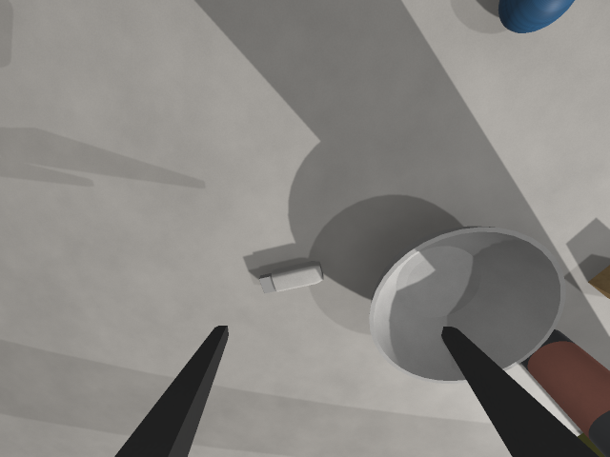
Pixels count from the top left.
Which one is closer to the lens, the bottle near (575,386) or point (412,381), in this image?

the bottle near (575,386)

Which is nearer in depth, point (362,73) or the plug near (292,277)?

point (362,73)

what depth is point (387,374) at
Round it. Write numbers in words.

ten inches

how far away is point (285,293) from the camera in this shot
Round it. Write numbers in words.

nine inches

